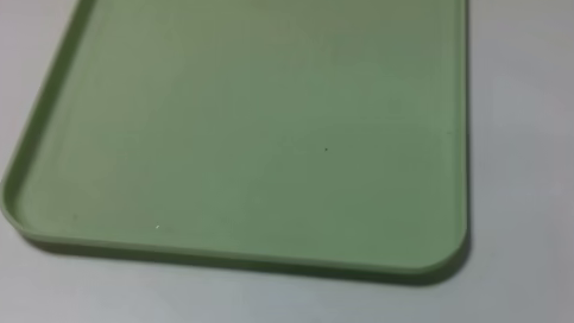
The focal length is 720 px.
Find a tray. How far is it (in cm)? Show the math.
Location: (251, 103)
Edge pixels: (33, 109), (466, 109)
Size in pixels = 466 - 33 = 433 px
True size ≈ 26.1 cm
Depth = focal length × true size / size in pixels = 720 × 26.1 / 433 = 43.4 cm
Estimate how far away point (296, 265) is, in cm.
38.9
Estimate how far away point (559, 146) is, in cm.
44.2
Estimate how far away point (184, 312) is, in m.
0.37
